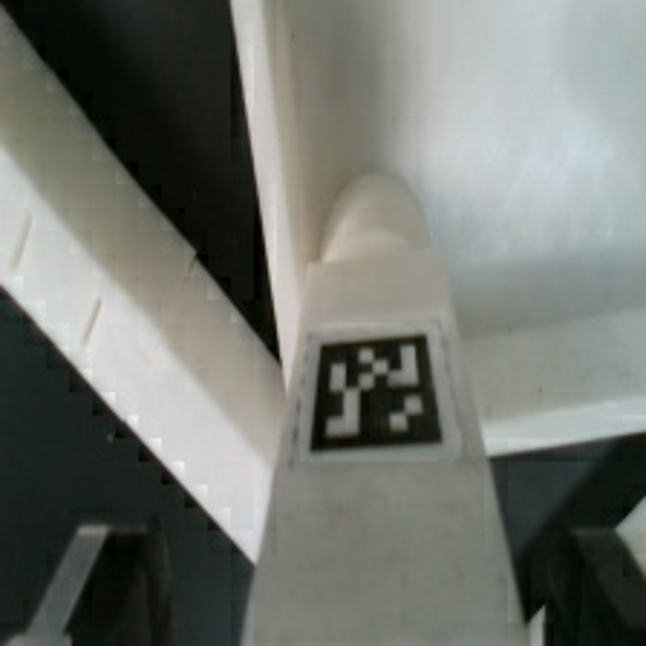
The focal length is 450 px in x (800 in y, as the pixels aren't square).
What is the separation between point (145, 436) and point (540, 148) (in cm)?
12.2

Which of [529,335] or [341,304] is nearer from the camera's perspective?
[341,304]

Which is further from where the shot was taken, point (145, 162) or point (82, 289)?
point (145, 162)

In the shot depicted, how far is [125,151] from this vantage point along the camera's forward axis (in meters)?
0.140

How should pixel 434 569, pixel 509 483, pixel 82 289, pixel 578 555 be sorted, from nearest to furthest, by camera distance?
pixel 434 569 → pixel 578 555 → pixel 82 289 → pixel 509 483

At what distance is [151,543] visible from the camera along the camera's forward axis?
81 mm

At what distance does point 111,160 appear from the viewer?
0.138 metres

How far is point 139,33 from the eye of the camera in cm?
13.0

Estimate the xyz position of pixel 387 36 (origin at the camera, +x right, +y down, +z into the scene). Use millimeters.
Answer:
(16, -43, 124)

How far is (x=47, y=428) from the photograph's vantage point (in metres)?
0.172

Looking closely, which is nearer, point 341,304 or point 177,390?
point 341,304

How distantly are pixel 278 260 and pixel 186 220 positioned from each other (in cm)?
4.9

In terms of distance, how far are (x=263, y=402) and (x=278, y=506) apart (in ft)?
0.277

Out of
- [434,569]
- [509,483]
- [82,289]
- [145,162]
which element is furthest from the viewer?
[509,483]

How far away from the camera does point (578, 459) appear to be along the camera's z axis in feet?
0.530

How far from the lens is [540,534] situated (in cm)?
17.2

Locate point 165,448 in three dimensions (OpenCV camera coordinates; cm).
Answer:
(-4.7, 2.1, 13.2)

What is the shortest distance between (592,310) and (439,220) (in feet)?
0.169

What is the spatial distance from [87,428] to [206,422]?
6.9 cm

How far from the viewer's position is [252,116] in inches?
3.99

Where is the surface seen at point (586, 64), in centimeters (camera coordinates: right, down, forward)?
(7.0, -3.9, 12.4)

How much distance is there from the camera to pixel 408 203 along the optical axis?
0.129 meters

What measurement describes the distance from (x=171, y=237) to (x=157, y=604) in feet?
0.256
